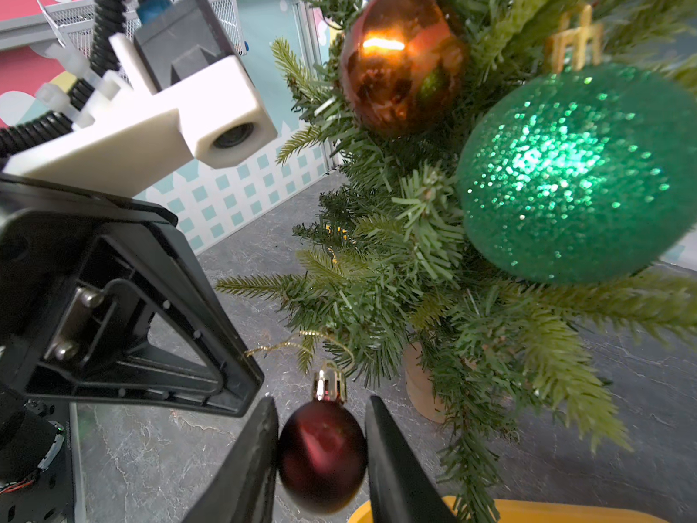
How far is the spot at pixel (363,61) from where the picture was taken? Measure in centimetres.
10.3 centimetres.
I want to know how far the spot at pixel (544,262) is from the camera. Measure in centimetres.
8.5 centimetres.
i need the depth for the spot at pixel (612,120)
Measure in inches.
2.8 inches.
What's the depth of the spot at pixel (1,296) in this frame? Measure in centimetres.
8.4 centimetres.
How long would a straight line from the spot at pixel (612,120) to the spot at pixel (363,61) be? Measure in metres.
0.073 metres.
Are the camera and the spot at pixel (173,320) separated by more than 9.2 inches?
No.
